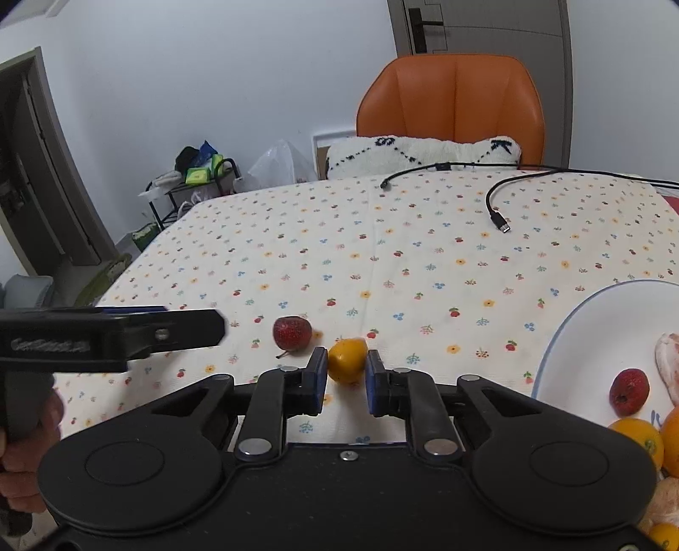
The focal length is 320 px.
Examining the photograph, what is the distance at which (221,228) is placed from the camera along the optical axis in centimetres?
37.5

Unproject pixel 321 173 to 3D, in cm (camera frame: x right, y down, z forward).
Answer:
(-14.6, -55.1, 157.5)

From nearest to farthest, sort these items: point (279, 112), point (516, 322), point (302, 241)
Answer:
1. point (516, 322)
2. point (302, 241)
3. point (279, 112)

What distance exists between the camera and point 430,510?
4.0 centimetres

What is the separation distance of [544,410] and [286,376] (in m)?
0.076

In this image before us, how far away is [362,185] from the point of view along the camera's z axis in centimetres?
39.0

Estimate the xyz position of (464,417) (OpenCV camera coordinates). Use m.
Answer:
(0.033, 0.039, 0.080)

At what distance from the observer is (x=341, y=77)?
1326mm

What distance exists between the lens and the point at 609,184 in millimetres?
299

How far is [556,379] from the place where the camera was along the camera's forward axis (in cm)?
11.6

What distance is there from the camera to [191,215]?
1.422 feet

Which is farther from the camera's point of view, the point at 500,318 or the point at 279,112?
the point at 279,112

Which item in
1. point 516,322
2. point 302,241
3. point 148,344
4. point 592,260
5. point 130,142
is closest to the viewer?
point 148,344

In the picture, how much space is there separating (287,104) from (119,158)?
1416 mm

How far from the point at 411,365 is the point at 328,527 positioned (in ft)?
0.483

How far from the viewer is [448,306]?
0.681 feet

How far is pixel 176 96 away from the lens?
145.3cm

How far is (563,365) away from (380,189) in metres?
0.299

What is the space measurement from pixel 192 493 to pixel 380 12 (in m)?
1.651

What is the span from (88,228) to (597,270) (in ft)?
9.917

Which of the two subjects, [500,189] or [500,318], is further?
[500,189]

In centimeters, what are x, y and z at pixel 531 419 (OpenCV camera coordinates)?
(4.3, 3.3, 6.0)

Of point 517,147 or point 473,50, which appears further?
point 473,50
